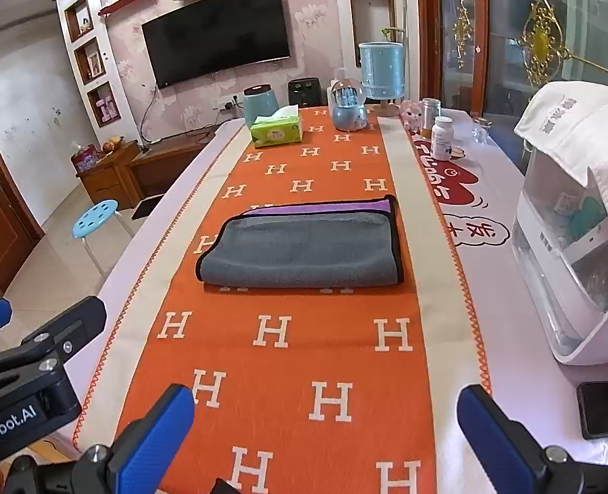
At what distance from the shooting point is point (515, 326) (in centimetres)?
32.9

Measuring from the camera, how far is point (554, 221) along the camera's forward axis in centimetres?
31.4

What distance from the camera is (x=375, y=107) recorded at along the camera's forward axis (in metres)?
0.972

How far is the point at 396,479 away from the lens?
0.226m

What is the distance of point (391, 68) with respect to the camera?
0.830 meters

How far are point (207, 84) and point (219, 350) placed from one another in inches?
96.93

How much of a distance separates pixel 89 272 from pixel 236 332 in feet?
6.925

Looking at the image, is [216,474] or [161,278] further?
[161,278]

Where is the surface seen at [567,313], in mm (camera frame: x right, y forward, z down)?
(282, 243, 59)

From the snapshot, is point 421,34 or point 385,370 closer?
point 385,370

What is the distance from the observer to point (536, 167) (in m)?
0.327

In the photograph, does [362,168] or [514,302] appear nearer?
[514,302]

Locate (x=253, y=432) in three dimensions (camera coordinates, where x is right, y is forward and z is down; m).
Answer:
(-0.057, 0.286, 0.193)

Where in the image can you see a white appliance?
(601, 250)

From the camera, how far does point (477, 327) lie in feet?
1.112

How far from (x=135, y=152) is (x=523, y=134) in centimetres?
281.4

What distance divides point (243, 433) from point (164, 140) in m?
2.778

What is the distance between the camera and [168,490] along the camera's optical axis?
238 mm
